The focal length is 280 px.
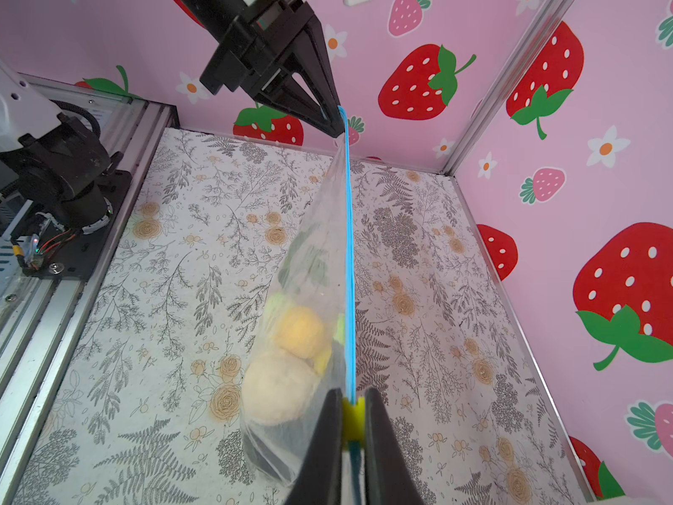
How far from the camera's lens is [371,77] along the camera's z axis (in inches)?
24.57

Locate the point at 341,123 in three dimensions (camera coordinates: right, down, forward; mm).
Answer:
(5, -108, 249)

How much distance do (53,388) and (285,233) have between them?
34.9 cm

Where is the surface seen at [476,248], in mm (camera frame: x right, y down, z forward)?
(337, -9, 655)

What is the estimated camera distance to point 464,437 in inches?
16.61

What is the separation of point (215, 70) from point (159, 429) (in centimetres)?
36.8

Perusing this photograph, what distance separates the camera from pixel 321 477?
0.06 meters

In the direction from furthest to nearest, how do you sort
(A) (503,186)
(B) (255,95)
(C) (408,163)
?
(C) (408,163), (A) (503,186), (B) (255,95)

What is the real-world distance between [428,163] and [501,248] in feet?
1.06

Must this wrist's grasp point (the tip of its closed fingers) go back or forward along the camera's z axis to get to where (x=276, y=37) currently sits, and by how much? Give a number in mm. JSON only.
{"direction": "forward", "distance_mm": 88}

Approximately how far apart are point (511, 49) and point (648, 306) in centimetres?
54.2

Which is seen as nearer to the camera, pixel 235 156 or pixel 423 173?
pixel 235 156

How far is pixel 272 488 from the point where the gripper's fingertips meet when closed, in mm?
334

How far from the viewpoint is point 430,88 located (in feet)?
2.14

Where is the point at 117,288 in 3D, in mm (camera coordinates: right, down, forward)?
(-308, 47, 423)

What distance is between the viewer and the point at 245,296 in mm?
461

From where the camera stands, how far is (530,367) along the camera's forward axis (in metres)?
0.52

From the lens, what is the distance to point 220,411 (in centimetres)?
37.3

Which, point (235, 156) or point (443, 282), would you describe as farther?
point (235, 156)

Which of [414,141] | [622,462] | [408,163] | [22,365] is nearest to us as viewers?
[22,365]

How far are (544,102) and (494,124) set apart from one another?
0.435 feet

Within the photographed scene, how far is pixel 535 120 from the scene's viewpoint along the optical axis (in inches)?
22.61

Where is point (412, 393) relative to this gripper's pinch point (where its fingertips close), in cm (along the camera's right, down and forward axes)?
(11.4, 15.7, 34.3)

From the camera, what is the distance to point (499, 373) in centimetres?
49.3

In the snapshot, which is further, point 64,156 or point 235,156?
point 235,156

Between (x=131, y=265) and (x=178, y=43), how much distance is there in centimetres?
41.3

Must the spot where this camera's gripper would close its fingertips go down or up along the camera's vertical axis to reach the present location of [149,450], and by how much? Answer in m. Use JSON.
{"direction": "down", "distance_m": 0.161}
